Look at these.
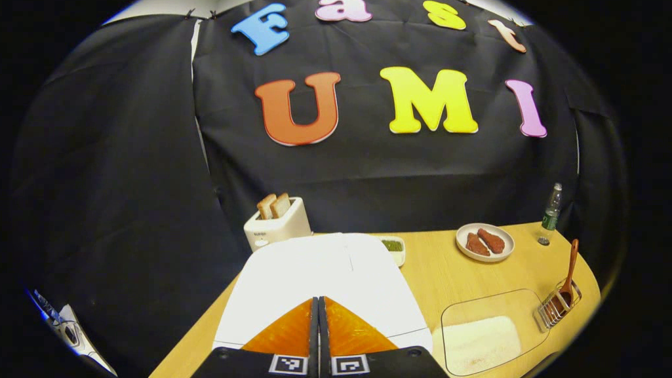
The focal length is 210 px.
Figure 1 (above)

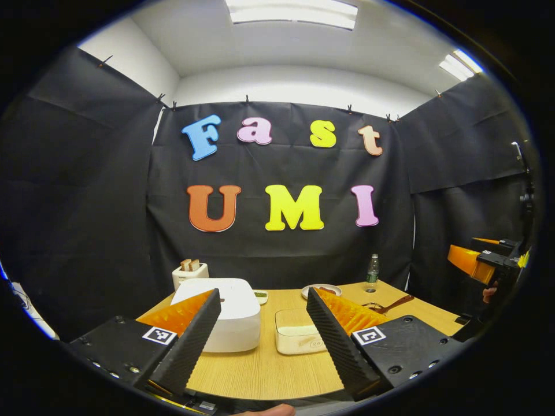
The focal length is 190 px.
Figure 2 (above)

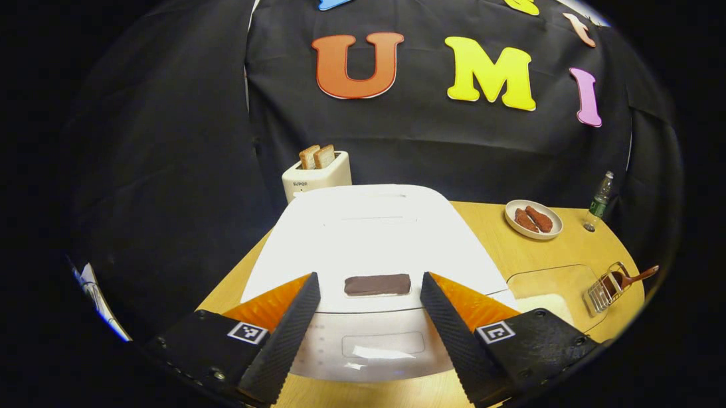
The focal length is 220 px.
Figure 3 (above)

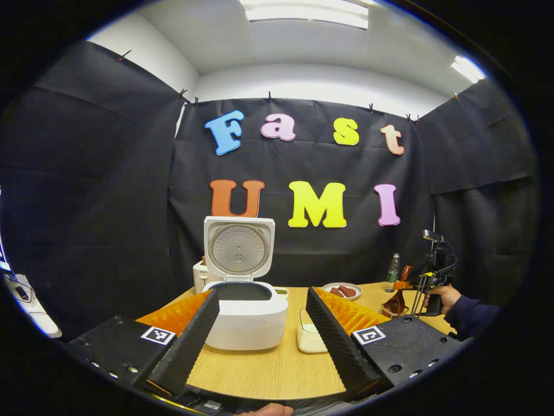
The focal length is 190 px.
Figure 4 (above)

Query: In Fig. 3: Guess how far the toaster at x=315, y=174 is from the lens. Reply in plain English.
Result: 45 centimetres, roughly.
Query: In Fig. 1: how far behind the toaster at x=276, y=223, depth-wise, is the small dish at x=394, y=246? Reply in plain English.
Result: Looks like 11 centimetres.
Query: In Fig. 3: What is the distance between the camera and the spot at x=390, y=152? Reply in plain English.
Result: 71 centimetres from the camera.
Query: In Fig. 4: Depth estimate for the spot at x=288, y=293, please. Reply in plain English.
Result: It's roughly 82 centimetres from the lens.
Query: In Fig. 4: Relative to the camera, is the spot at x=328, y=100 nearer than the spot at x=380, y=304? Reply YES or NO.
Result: NO
